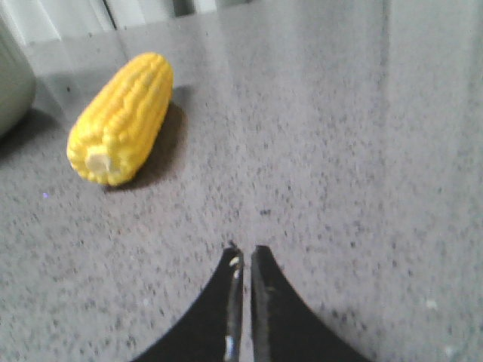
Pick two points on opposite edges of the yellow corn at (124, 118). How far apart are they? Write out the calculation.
Actual size ≈ 4.8 cm
Endpoints: (94, 98), (155, 138)
Apparent size = sqrt((155 - 94)^2 + (138 - 98)^2) = 73 px
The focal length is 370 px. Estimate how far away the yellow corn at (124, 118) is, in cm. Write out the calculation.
Depth = focal length * actual size / apparent size = 370 * 4.8 / 73 = 24.3 cm
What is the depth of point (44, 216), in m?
0.240
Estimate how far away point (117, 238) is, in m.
0.209
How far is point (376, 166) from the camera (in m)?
0.216
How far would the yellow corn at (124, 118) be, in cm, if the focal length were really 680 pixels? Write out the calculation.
Depth = focal length * actual size / apparent size = 680 * 4.8 / 73 = 44.7 cm
